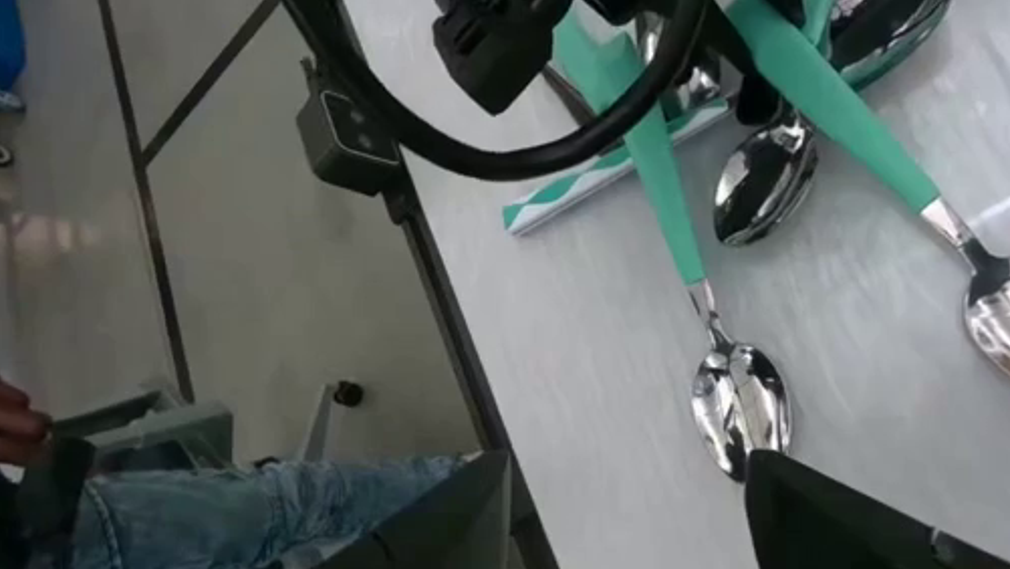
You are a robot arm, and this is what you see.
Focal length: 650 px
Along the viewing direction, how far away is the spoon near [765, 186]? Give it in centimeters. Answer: 25.4 cm.
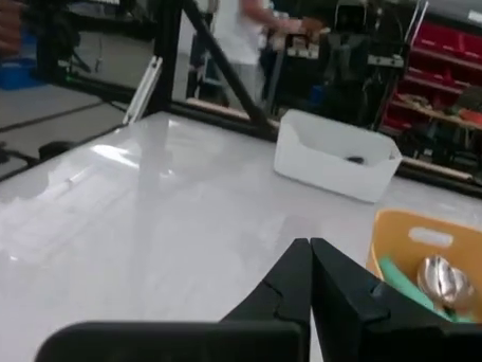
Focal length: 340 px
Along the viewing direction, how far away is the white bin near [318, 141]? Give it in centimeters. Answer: 63.4 cm.
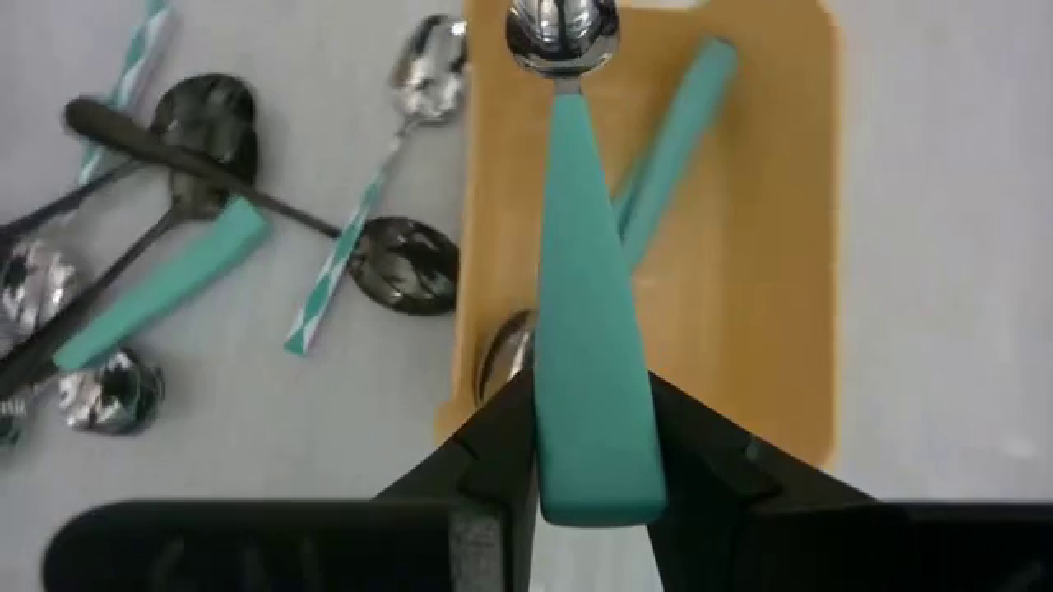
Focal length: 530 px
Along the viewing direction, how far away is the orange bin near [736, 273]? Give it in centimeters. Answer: 25.4 cm.
